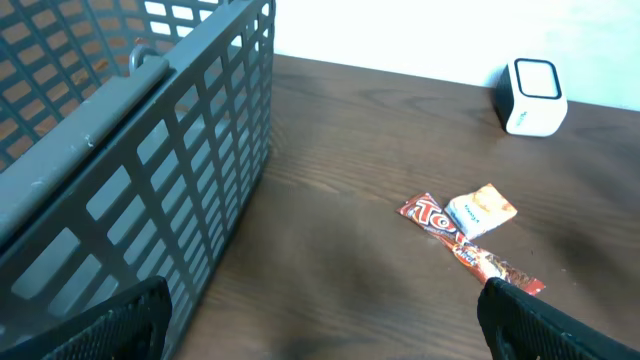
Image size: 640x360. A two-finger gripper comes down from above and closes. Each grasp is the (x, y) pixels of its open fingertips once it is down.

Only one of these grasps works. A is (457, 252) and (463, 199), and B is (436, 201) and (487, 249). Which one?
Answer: B

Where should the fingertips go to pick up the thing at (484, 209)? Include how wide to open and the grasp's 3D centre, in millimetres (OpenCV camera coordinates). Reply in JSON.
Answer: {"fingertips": [[476, 286], [486, 246]], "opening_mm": 60, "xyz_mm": [190, 102, 386]}

